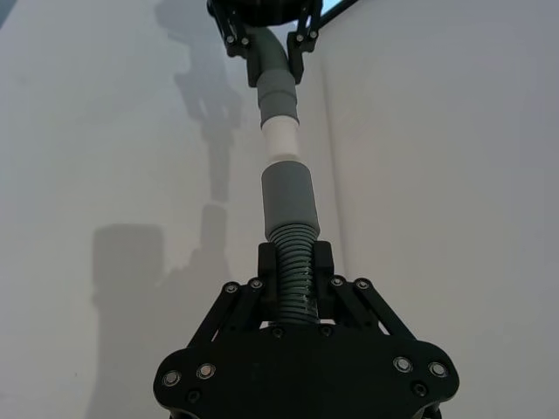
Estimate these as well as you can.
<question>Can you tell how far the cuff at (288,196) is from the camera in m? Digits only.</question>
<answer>0.18</answer>
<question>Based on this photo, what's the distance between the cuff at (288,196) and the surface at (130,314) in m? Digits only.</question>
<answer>0.18</answer>
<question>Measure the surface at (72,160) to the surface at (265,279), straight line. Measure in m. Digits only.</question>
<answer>0.22</answer>
